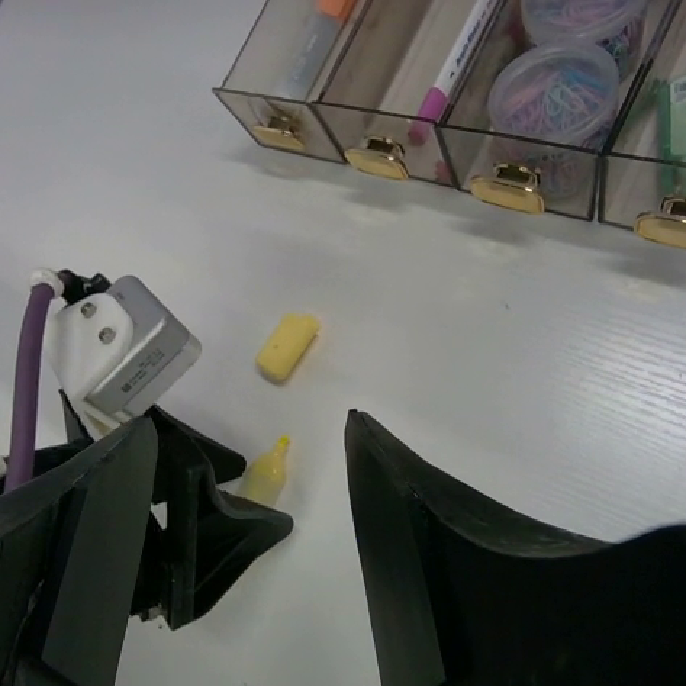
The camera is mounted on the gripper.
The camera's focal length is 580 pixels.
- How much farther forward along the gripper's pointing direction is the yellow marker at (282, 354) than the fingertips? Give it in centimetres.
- Around 14.3 centimetres.
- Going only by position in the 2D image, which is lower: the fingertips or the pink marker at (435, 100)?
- The fingertips.
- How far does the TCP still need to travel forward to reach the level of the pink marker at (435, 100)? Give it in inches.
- Around 10.6 inches.
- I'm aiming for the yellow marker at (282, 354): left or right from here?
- Right.
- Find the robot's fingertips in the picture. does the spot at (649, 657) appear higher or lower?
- Lower.
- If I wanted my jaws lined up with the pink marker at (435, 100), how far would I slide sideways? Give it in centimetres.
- Right 11.1 centimetres.
